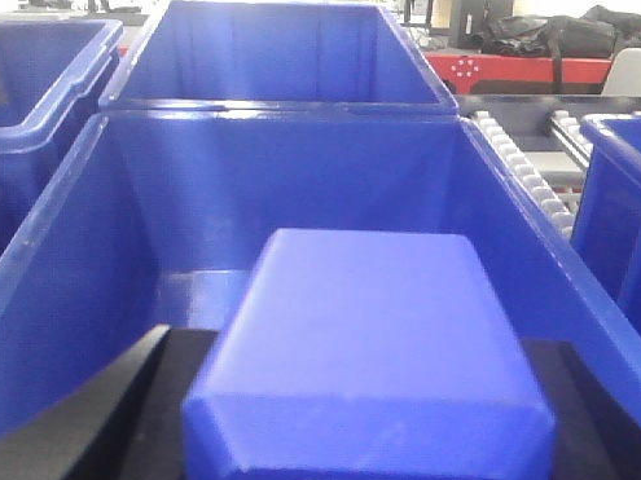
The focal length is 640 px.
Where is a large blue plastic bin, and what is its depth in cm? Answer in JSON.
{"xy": [201, 54], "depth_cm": 94.8}
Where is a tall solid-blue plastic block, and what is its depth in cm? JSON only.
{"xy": [365, 404], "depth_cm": 7.2}
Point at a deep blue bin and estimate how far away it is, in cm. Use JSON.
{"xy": [156, 216], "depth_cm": 61.5}
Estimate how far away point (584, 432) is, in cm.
8.8
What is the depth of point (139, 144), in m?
0.58
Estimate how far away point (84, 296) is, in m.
0.46
